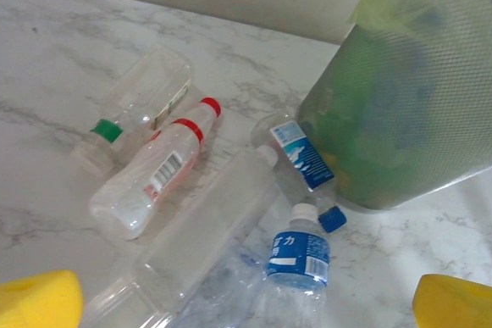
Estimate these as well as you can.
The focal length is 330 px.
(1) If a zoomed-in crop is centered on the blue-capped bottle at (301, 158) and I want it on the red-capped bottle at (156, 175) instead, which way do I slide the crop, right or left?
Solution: left
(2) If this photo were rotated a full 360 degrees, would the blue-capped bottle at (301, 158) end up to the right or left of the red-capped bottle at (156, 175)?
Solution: right
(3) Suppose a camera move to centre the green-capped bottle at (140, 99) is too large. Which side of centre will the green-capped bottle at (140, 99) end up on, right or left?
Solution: right
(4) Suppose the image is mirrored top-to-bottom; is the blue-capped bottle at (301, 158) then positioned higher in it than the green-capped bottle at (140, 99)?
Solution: yes
